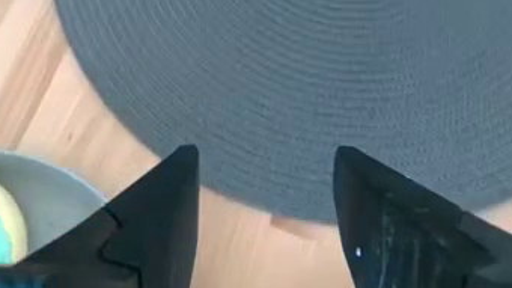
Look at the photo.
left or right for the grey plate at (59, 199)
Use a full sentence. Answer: To reach the grey plate at (59, 199), the hand has to go left.
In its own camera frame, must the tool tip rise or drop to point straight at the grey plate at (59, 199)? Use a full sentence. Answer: To aim directly at the grey plate at (59, 199), the end effector must shift, in its own camera frame, down.
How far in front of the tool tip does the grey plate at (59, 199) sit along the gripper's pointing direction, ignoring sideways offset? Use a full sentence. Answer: The forward offset of the grey plate at (59, 199) from the gripper's fingertips along the gripper's axis is 4.5 inches.
